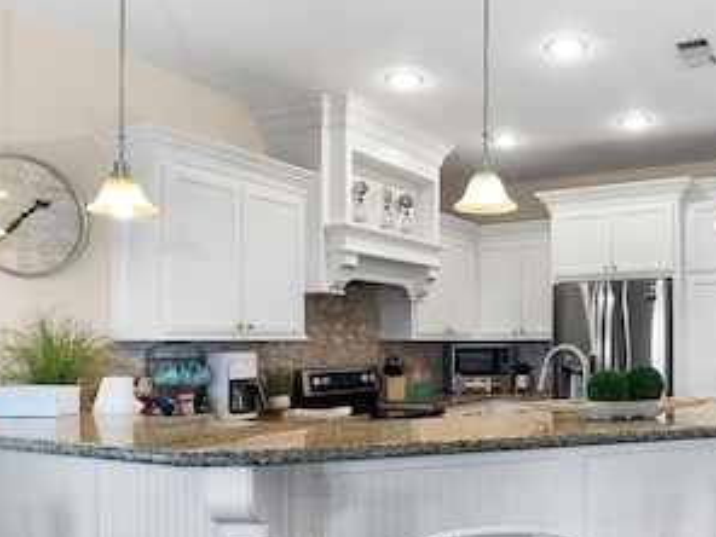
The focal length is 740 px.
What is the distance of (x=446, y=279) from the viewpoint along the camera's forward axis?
5390 mm

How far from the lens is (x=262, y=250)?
153 inches

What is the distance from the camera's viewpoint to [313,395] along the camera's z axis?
426cm

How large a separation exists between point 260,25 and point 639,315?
2.79 meters

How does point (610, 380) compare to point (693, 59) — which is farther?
point (693, 59)

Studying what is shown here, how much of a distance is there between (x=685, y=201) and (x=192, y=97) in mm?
2983

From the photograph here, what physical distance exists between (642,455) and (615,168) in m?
3.73

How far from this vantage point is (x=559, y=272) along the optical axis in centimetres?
498

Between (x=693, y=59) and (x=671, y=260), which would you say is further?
(x=671, y=260)

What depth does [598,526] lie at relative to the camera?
2023mm

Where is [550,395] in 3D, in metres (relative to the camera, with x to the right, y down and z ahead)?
(1.37, 0.91, 5.10)

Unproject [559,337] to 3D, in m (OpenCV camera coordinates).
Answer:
(1.37, 0.47, 4.87)

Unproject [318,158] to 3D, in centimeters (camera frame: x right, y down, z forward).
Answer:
(-18, -57, 414)

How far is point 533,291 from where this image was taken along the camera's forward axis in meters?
5.39

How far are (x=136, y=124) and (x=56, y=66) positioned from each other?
1.18 feet

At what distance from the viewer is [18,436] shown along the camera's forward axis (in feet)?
6.84

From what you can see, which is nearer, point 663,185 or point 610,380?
point 610,380

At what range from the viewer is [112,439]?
1.98 metres

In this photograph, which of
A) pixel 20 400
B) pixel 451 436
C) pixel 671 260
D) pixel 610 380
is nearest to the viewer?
pixel 451 436

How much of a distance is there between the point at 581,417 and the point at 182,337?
6.55 ft

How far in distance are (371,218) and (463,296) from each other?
1399mm

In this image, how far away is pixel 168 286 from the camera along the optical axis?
3.54m

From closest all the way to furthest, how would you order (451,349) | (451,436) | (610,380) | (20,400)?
(451,436), (610,380), (20,400), (451,349)
